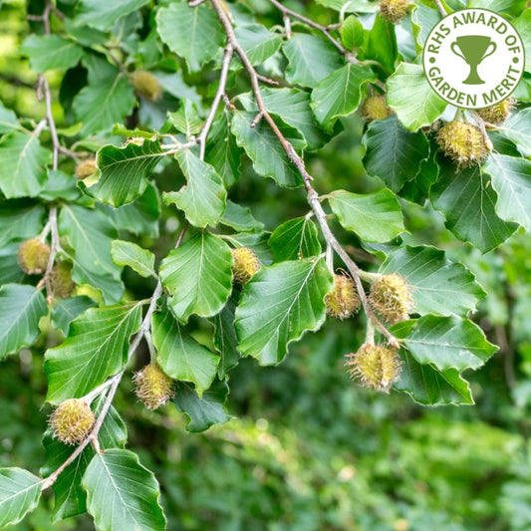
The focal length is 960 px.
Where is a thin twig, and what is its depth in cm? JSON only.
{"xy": [215, 101], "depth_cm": 70.0}
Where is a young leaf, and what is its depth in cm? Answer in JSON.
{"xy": [281, 307], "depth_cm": 61.9}
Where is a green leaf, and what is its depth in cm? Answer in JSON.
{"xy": [80, 464], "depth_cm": 62.5}
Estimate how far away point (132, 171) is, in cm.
66.1
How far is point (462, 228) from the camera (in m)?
0.68
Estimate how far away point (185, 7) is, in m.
0.80
